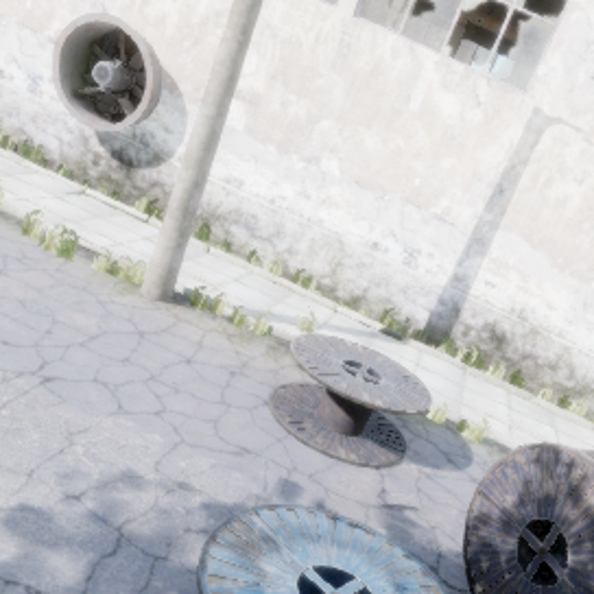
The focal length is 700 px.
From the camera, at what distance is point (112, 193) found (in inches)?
635

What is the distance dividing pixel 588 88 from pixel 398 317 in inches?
230

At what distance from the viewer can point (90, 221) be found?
47.0ft

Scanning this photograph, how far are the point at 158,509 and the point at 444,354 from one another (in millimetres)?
9034

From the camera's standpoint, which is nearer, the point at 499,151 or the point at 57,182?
the point at 499,151

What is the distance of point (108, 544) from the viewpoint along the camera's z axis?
5.93m

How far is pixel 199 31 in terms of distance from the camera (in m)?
15.4

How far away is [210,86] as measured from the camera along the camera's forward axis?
10.8 metres

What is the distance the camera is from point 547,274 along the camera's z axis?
14.2 meters

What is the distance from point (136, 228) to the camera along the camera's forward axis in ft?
49.5

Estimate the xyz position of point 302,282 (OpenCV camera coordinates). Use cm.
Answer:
(19, -22, 1530)

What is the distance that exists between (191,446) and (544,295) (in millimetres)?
9252

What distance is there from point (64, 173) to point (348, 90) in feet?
21.4

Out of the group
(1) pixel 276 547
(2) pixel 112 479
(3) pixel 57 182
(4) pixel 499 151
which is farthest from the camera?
(3) pixel 57 182

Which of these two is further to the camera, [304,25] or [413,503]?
[304,25]

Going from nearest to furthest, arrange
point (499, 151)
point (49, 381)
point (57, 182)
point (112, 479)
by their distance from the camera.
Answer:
point (112, 479), point (49, 381), point (499, 151), point (57, 182)

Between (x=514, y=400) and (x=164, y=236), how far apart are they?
296 inches

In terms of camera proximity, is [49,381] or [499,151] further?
[499,151]

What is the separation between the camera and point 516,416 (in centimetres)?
1289

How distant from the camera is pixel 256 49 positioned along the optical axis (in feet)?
49.5

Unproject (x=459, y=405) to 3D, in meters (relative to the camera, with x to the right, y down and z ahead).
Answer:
(2.99, 2.00, 12.34)

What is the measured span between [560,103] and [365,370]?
7452 millimetres

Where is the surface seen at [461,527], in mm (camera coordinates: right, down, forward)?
(2067, 2884, 8247)
